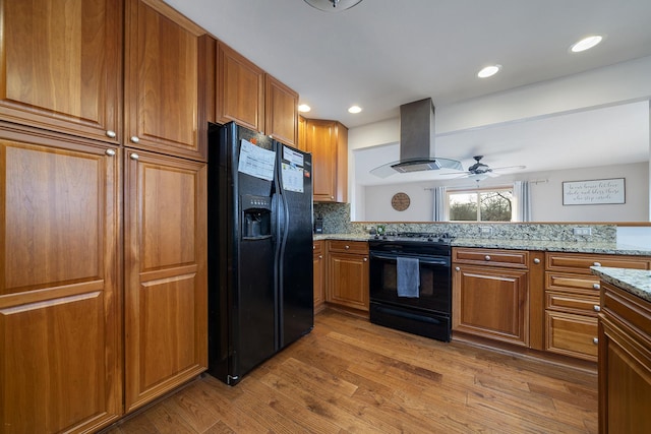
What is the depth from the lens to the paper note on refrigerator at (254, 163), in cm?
158.4
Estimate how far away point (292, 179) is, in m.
1.88
